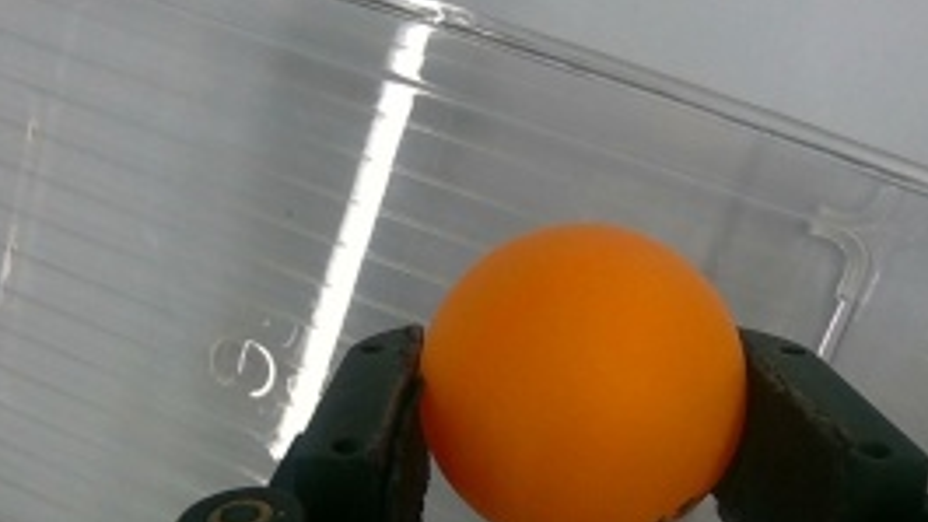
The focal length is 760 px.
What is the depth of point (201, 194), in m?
0.188
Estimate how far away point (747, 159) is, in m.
0.165
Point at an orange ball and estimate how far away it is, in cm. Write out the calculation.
Location: (583, 362)
Edge pixels: (469, 273), (694, 498)
Size in pixels = √((694 - 469)² + (498 - 273)²) = 318 px
Physical size ≈ 3.4 cm
Distance = focal length · physical size / size in pixels = 760 · 3.4 / 318 = 8.1 cm
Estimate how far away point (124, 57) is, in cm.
18.7
